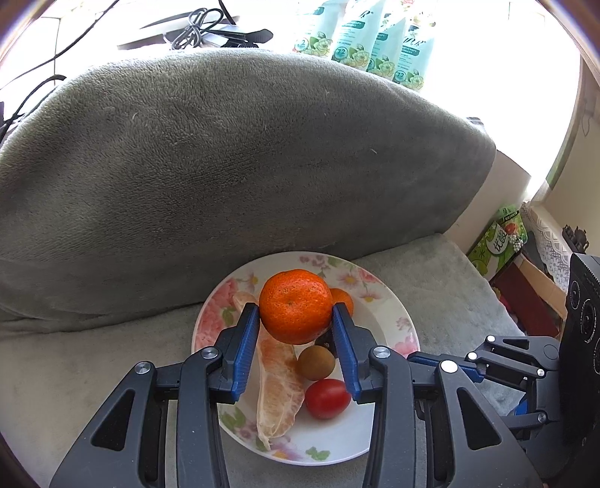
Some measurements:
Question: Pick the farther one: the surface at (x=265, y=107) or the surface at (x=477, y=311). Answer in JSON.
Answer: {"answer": "surface at (x=477, y=311)"}

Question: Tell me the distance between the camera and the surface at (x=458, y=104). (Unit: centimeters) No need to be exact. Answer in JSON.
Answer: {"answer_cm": 26}

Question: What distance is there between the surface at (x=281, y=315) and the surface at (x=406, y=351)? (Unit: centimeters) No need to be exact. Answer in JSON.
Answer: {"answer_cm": 13}

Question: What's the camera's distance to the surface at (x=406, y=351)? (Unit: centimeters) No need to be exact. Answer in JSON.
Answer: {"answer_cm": 16}

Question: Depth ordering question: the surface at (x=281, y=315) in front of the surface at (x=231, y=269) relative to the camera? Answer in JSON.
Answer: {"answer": true}

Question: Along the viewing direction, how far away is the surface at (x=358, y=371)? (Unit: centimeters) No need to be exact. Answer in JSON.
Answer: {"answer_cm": 7}

